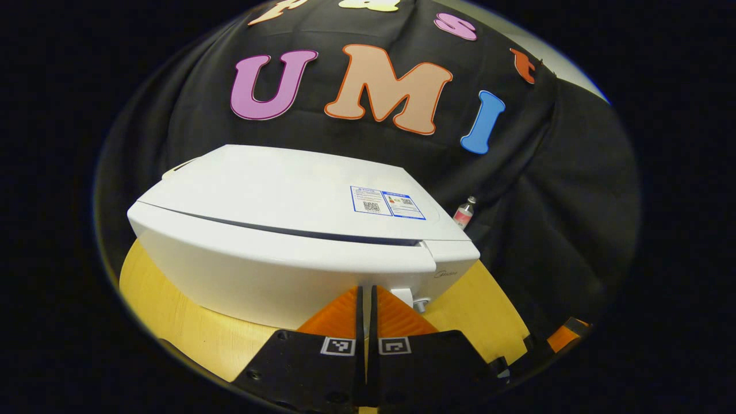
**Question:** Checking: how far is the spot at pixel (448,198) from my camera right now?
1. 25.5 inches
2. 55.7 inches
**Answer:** 1

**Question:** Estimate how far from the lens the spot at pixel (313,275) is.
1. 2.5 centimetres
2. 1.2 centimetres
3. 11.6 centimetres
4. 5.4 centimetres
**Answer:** 3

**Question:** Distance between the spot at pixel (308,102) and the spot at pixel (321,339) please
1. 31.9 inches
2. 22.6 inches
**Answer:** 2

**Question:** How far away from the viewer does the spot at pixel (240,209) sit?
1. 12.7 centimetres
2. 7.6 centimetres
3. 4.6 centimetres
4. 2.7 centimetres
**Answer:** 1

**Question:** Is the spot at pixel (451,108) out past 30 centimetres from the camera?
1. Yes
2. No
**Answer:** 1

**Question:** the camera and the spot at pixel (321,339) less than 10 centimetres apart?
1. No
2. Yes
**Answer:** 2

